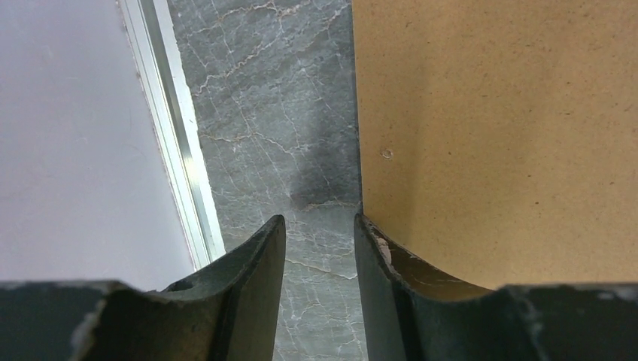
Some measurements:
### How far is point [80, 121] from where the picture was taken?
192 millimeters

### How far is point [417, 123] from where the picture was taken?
122 millimeters

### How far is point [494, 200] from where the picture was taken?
124 millimeters

